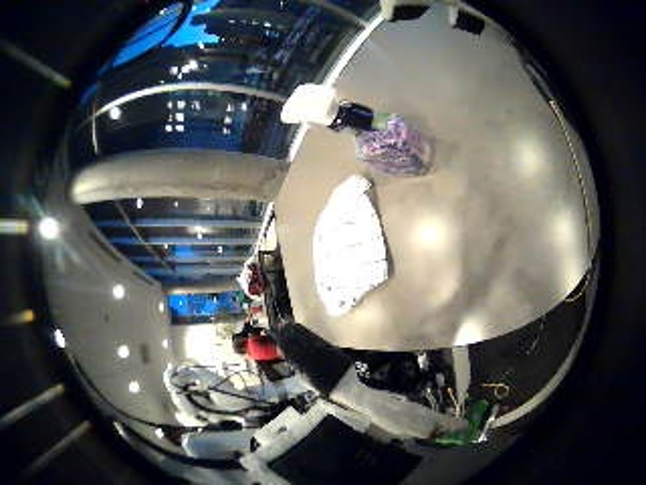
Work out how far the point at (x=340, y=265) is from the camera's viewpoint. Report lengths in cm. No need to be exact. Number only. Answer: 40
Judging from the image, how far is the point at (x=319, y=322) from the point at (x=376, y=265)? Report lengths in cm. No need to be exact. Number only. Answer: 41
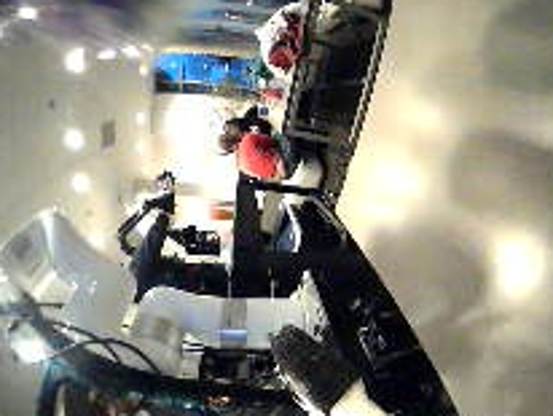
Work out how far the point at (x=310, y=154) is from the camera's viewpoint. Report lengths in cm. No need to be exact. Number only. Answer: 206
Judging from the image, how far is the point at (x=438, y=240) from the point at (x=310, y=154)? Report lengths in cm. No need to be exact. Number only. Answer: 198
